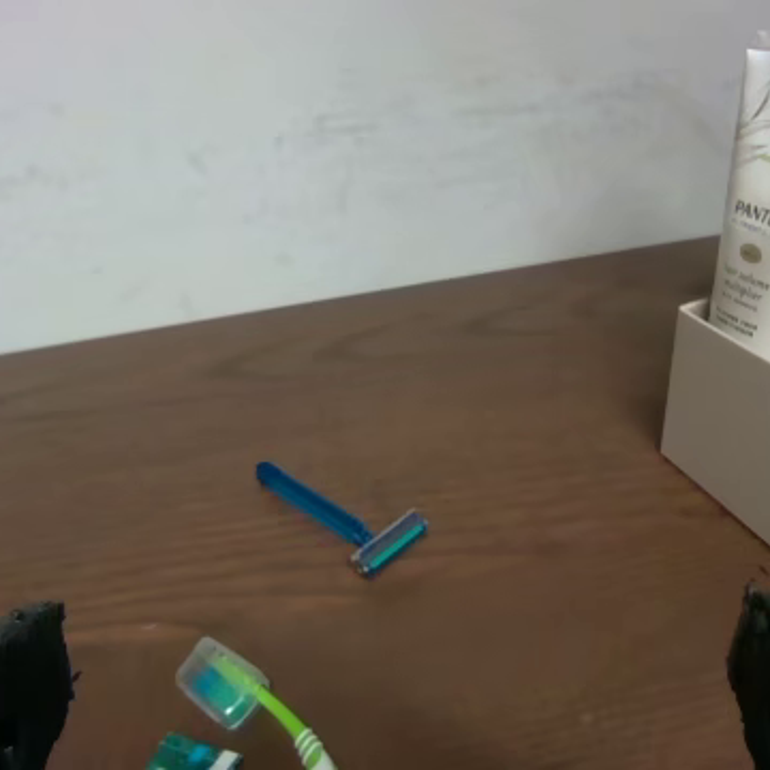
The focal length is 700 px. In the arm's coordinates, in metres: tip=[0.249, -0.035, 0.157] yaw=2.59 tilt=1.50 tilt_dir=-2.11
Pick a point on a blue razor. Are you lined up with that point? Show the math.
Blue razor: at (383, 546)
Where the gripper would land if it went straight down: below the image
Error right in the image ≈ -0.014 m
Error up in the image ≈ 0.186 m
Image right, in the arm's axes = (cos(yaw), sin(yaw)) = (cos(2.59), sin(2.59)) = (-0.852, 0.524)
Image up, in the arm's axes = (-sin(yaw), cos(yaw)) = (-0.524, -0.852)
Move = error right * image right + error up * image up = -0.014 * (-0.852, 0.524) + 0.186 * (-0.524, -0.852) = (-0.086, -0.166) m
Target = tip + move = (0.249, -0.035) + (-0.086, -0.166) = (0.163, -0.201) m
Length of the move = sqrt((-0.086)^2 + (-0.166)^2) = 0.187 m
Lined up (within 0.02 m)? 0.187 >= 0.02, so no
